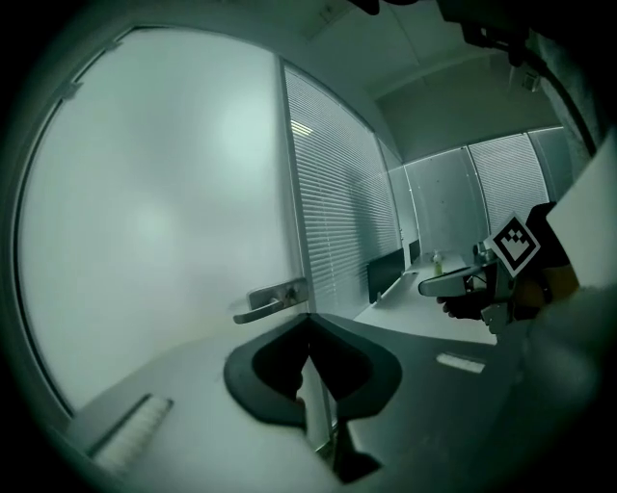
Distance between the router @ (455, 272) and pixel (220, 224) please Not in the image.
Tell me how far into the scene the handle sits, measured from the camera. 0.328 m.
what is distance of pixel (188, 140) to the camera 0.285 m.
